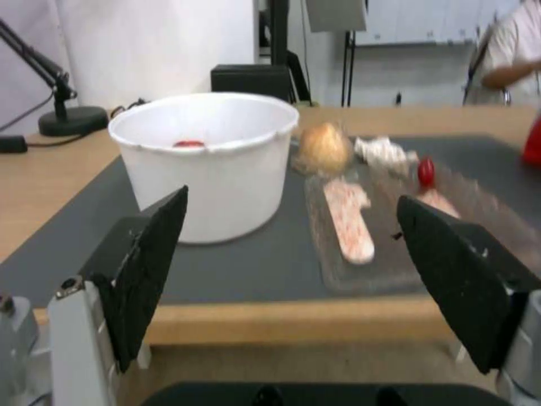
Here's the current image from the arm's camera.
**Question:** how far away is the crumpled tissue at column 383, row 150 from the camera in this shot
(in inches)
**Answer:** About 17.8 in.

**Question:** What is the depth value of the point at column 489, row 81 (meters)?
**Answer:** 1.748 m from the camera.

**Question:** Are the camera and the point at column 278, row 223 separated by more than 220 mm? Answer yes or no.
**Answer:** yes

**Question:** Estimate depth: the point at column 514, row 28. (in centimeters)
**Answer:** Maybe 170.1 cm.

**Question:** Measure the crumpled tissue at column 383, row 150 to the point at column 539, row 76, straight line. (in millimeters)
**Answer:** About 1842 mm.

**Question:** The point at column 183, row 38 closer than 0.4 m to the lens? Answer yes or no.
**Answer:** no

